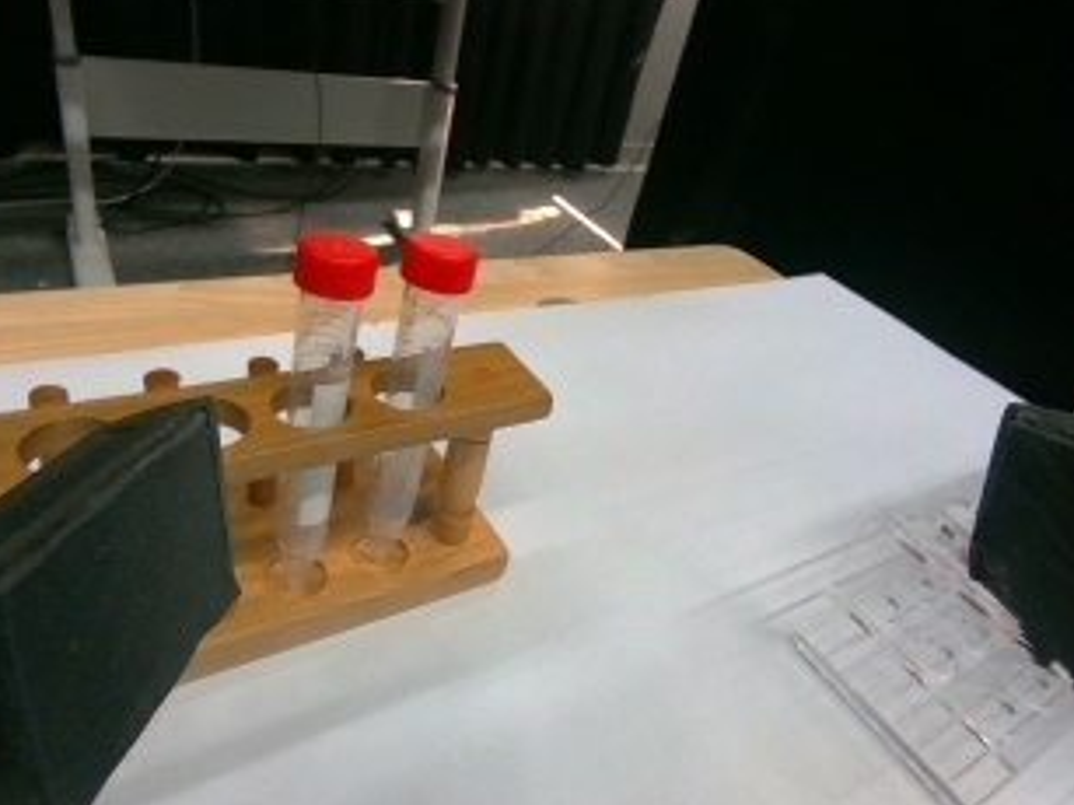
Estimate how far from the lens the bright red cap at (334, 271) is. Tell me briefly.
The distance between the lens and the bright red cap at (334, 271) is 0.190 m.
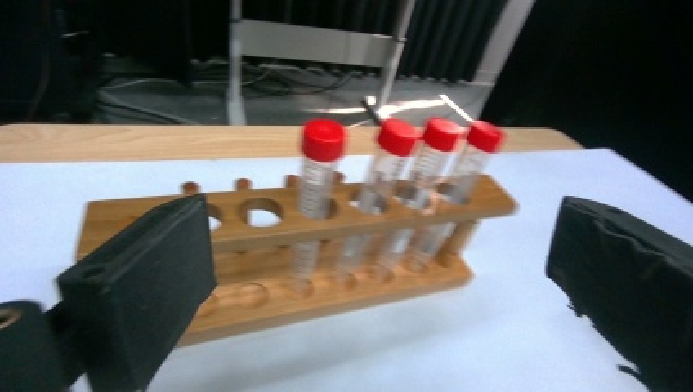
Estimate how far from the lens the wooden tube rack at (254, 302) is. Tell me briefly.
The distance between the lens and the wooden tube rack at (254, 302) is 0.217 m.
